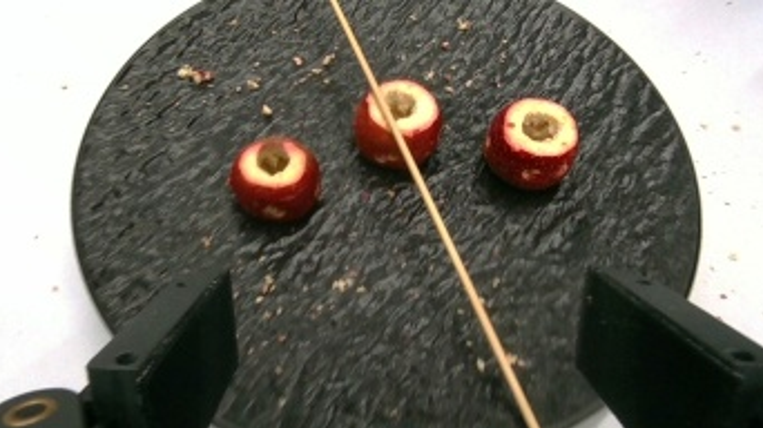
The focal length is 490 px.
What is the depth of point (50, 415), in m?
0.062
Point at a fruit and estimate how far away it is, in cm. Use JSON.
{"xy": [532, 139], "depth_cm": 16.6}
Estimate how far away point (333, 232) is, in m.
0.166
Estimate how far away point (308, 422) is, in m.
0.127
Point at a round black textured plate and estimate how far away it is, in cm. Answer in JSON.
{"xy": [369, 388], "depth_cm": 13.5}
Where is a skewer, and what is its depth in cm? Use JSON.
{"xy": [500, 353], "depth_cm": 13.6}
